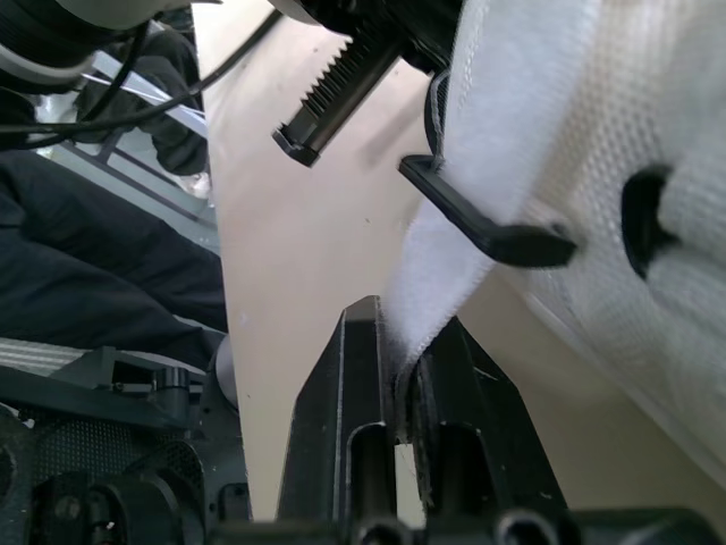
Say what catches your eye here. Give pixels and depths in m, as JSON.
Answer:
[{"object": "white strap", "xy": [455, 261], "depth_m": 0.067}]

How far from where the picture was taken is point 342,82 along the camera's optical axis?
0.133m

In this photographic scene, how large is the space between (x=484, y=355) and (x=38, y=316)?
0.728 metres

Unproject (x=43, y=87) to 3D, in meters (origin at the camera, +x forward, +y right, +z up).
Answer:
(0.212, -0.156, 0.091)

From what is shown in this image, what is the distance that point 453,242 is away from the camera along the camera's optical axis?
67 millimetres

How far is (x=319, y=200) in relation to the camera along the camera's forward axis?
7.03 inches

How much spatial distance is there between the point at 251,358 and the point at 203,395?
0.191 meters

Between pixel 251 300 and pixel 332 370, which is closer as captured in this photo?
pixel 332 370

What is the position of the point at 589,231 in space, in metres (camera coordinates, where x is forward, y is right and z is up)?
(0.063, 0.032, 0.006)

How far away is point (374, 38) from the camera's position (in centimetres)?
12.2

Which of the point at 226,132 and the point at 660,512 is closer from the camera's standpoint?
the point at 660,512

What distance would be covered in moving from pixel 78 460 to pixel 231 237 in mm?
303

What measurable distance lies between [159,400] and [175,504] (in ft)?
0.915

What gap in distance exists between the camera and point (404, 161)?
0.227 ft

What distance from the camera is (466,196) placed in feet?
0.207

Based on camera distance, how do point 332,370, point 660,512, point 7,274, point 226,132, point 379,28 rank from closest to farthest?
point 660,512, point 332,370, point 379,28, point 226,132, point 7,274

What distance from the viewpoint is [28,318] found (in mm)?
606

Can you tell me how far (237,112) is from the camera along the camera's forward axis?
25.1 centimetres
